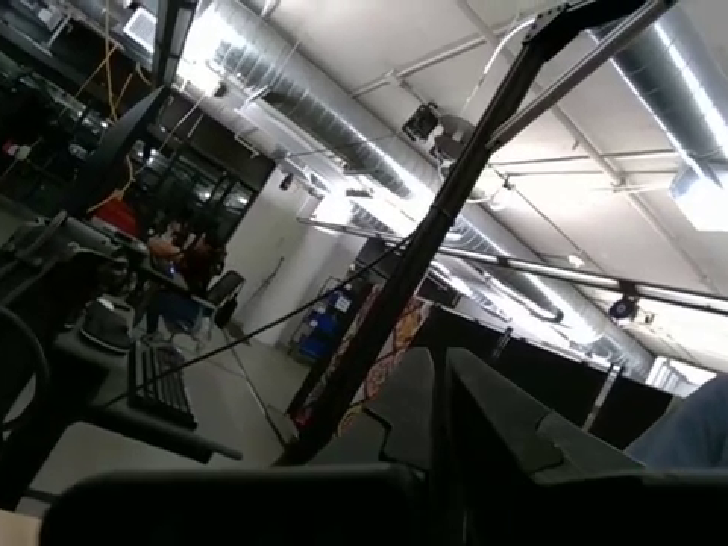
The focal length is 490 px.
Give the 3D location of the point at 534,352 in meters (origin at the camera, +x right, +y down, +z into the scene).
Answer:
(1.051, 0.490, 2.961)

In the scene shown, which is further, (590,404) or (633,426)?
(590,404)

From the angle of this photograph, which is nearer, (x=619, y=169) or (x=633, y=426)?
(x=633, y=426)

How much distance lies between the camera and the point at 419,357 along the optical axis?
9.9cm

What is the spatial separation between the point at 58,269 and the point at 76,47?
5.544 metres

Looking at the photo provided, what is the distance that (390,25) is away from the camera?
317.6 cm

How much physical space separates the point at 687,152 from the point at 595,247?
2.340 meters

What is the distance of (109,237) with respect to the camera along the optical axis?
0.532 metres

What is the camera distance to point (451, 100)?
3.583 metres

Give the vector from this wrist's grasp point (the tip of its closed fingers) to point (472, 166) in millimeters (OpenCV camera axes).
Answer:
(144, -178, 611)

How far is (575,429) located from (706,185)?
2.641 m

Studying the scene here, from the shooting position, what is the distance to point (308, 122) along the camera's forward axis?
14.547 feet

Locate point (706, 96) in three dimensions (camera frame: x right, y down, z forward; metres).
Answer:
(1.308, -0.677, 1.794)

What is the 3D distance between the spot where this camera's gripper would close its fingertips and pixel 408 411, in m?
0.036

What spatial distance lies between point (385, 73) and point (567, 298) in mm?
2856

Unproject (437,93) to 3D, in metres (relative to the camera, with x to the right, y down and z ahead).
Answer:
(0.543, -1.318, 3.590)

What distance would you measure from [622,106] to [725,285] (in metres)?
1.954

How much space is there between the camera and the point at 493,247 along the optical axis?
15.751ft

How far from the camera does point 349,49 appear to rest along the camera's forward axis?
12.133 feet

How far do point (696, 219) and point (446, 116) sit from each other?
6.413ft

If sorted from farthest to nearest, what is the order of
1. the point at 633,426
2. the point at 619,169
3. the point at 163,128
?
the point at 163,128 > the point at 619,169 > the point at 633,426

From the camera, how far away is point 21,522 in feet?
2.220

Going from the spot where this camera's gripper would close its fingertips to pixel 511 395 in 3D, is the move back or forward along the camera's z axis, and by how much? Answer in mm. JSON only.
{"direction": "back", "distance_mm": 30}

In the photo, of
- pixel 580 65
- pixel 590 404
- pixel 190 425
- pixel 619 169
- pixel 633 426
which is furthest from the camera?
pixel 619 169

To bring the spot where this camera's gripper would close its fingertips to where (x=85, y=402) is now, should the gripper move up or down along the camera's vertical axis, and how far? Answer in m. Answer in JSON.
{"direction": "down", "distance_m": 0.240}

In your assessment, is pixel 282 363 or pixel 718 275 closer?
pixel 718 275

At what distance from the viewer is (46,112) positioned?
3.439ft
